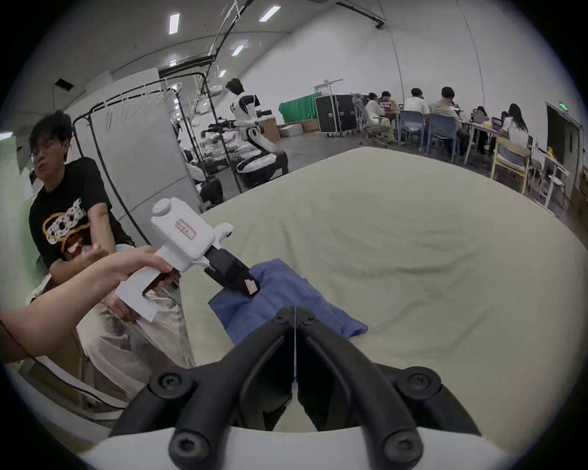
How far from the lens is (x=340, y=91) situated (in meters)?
5.388

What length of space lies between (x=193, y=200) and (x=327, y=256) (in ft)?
5.412

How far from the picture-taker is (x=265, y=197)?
809mm

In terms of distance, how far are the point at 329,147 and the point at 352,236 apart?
12.926ft

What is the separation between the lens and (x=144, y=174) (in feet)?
3.898

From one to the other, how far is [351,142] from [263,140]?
8.689 feet

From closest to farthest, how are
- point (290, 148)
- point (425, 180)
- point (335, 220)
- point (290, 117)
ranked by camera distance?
point (335, 220)
point (425, 180)
point (290, 148)
point (290, 117)

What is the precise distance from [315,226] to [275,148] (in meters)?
2.258

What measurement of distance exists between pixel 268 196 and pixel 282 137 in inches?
280.67

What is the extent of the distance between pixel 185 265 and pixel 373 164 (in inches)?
40.64

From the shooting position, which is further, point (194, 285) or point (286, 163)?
point (286, 163)

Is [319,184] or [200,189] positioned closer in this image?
[319,184]

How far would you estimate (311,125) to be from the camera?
660.7 centimetres

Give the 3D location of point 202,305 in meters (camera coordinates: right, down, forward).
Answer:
(-0.230, 0.179, 0.393)

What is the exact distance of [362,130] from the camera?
3.113 m

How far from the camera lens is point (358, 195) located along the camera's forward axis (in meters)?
0.654

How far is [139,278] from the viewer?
21.2 centimetres

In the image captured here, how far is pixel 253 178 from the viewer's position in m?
2.287

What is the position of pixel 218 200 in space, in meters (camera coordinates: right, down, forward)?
(-0.950, -0.430, 2.097)

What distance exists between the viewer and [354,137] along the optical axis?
4.449m

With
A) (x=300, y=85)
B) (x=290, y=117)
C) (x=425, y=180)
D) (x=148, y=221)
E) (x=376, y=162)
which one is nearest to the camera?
(x=425, y=180)

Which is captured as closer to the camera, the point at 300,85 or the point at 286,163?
the point at 286,163

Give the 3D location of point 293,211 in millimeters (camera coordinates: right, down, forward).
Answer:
(-2, -85, 649)
